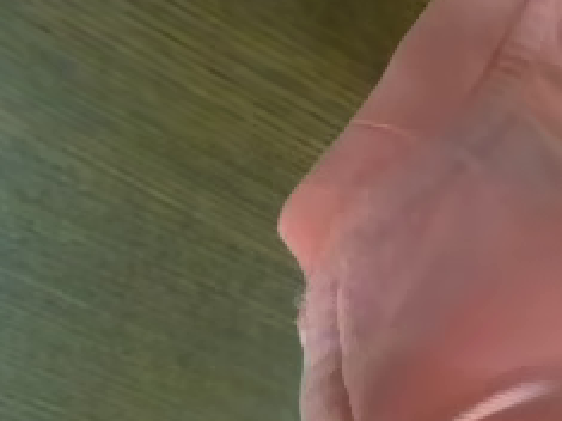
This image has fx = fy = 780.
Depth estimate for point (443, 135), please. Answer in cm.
18.2 cm.
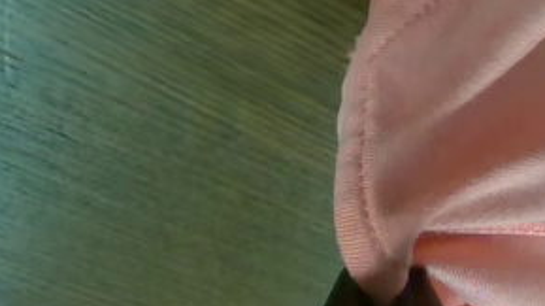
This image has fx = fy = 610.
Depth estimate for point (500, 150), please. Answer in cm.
10.9 cm.
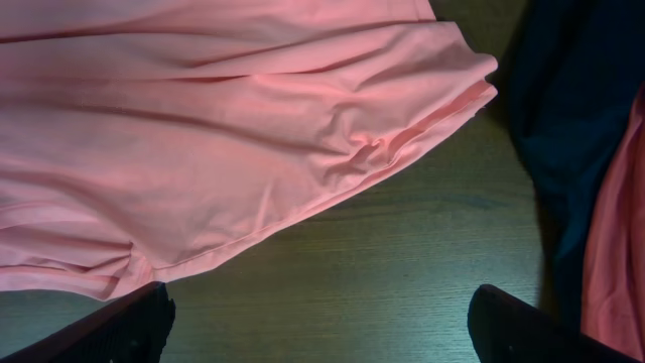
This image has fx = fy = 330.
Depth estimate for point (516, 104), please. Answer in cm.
26.7 cm.
